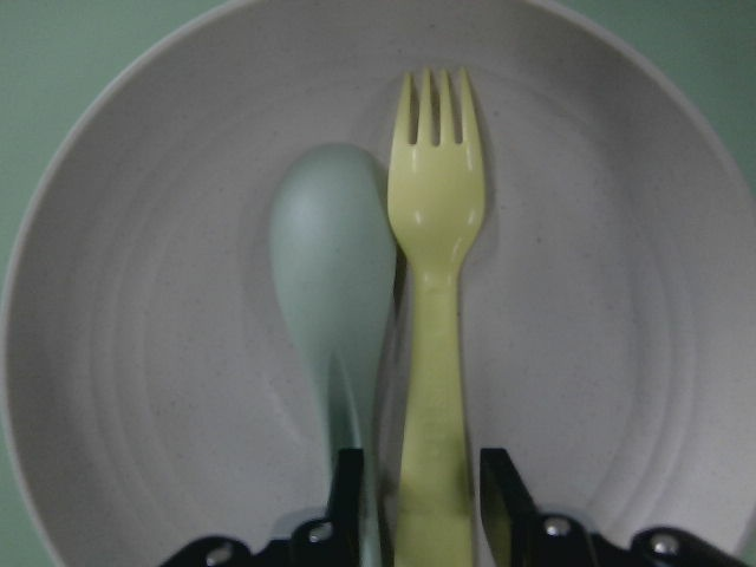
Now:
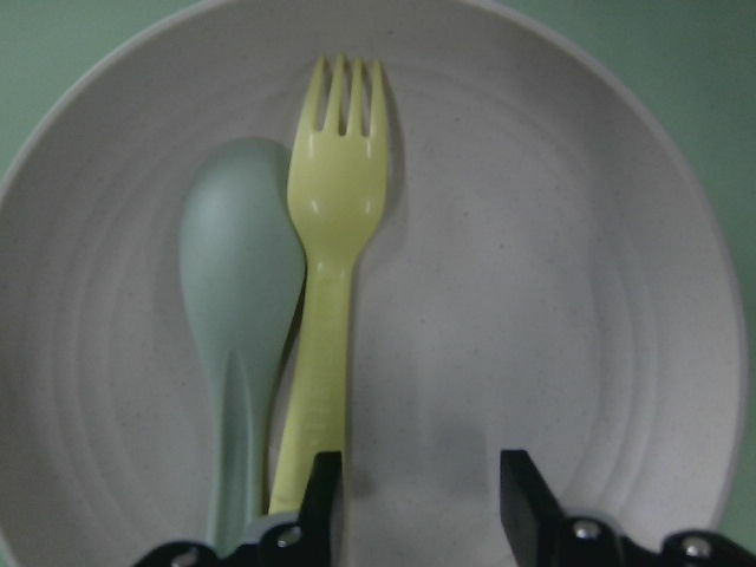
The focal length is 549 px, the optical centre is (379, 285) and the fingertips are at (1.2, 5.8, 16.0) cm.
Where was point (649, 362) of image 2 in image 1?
[686, 356]
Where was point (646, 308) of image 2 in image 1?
[684, 303]
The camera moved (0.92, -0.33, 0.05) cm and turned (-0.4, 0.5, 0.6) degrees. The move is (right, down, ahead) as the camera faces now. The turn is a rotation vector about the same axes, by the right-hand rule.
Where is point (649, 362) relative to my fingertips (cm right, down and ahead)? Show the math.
Same point in image 1: (686, 356)
Lens distortion: small
With the camera's turn undone = (686, 356) rotated by (0.4, -0.5, -0.6) degrees = (680, 349)
Shift in x = 680 - 649 = 31 px
Pixels from centre = 680 - 379 = 301 px
Depth = (focal length * move right - pixels from centre * move ahead) / shift = (549 * 0.92 - 301 * 0.05) / 31 = (505.08 - 15.05) / 31 = 490.03 / 31 = 15.8 cm
Right of the camera = (x - centre x) * depth / focal length = (649 - 379) * 15.8 / 549 = 7.8 cm
Down from the camera = (y - centre y) * depth / focal length = (362 - 285) * 15.8 / 549 = 2.2 cm
From the fingertips = (right, down, depth) - fingertips = (7.8, 2.2, 15.8) - (1.2, 5.8, 16.0) = (6.6, -3.6, -0.2) cm
Between the fingers? no
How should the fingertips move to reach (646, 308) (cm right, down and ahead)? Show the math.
Same point in image 1: (684, 303)
Lens distortion: small
With the camera's turn undone = (684, 303) rotated by (0.4, -0.5, -0.6) degrees = (678, 296)
Shift in x = 678 - 646 = 32 px
Pixels from centre = 678 - 379 = 299 px
Depth = (focal length * move right - pixels from centre * move ahead) / shift = (549 * 0.92 - 299 * 0.05) / 32 = (505.08 - 14.95) / 32 = 490.13 / 32 = 15.3 cm
Right of the camera = (x - centre x) * depth / focal length = (646 - 379) * 15.3 / 549 = 7.4 cm
Down from the camera = (y - centre y) * depth / focal length = (308 - 285) * 15.3 / 549 = 0.6 cm
From the fingertips = (right, down, depth) - fingertips = (7.4, 0.6, 15.3) - (1.2, 5.8, 16.0) = (6.2, -5.2, -0.7) cm
Between the fingers? no
